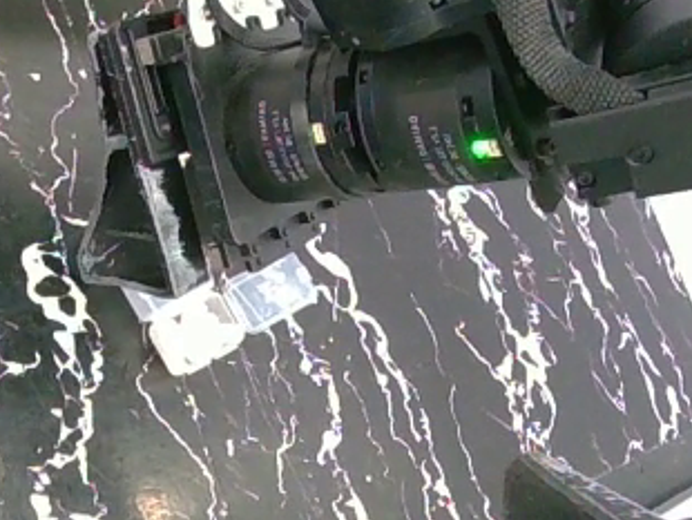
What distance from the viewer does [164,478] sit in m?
0.375

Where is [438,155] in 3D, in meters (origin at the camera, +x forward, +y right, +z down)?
(0.283, 0.028, -0.032)

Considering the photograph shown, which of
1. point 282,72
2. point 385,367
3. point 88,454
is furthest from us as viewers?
point 385,367

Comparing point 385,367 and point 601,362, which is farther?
point 601,362

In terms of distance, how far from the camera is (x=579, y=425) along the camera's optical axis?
59.2cm

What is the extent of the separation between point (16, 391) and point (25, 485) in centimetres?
4.0

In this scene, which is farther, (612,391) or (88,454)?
(612,391)

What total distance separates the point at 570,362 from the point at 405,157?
367 mm

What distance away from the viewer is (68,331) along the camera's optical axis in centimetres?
37.4

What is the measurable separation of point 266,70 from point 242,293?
5.47 inches

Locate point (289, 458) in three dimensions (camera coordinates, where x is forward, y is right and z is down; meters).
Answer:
(0.425, -0.028, 0.099)

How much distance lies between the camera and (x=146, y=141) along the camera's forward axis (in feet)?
1.013

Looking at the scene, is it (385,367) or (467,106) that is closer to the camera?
(467,106)

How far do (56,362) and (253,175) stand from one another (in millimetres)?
127

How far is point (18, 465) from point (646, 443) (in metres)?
0.464

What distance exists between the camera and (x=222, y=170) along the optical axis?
0.312m

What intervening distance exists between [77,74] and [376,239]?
0.197 m

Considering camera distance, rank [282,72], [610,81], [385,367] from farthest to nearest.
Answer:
[385,367] → [282,72] → [610,81]

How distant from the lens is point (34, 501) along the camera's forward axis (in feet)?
1.091

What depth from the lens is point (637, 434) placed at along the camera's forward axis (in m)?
0.633

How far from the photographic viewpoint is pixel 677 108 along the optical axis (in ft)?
0.757

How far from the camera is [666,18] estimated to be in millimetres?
232

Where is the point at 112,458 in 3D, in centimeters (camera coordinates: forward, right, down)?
(36.3, -10.1, 8.6)
